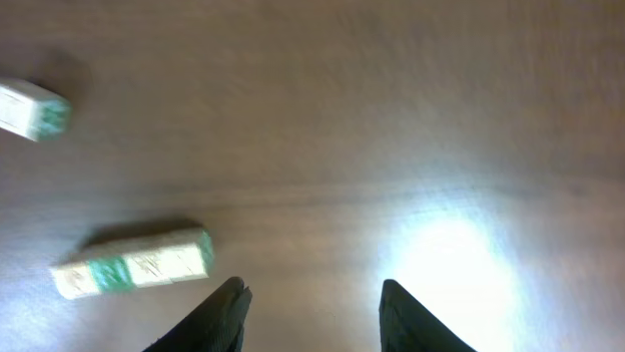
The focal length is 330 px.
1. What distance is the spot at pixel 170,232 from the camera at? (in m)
Roughly 0.288 meters.
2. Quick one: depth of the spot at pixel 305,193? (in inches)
Maybe 11.2 inches.
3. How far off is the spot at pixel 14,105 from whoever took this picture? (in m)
0.224 meters.
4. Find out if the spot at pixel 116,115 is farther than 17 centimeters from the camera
Yes.
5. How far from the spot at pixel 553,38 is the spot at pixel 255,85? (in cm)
I get 24.3 centimeters.
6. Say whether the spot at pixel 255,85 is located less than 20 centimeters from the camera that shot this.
No.
